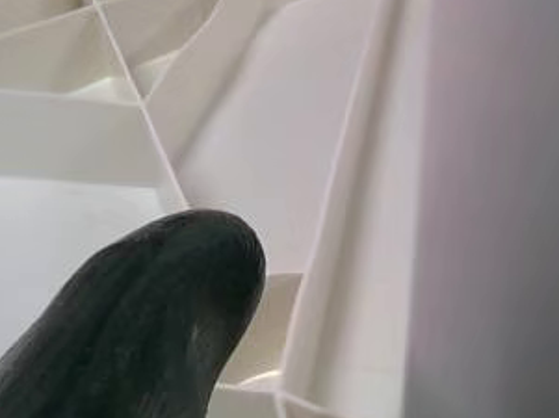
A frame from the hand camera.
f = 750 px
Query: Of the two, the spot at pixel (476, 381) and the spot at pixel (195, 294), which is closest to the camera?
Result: the spot at pixel (476, 381)
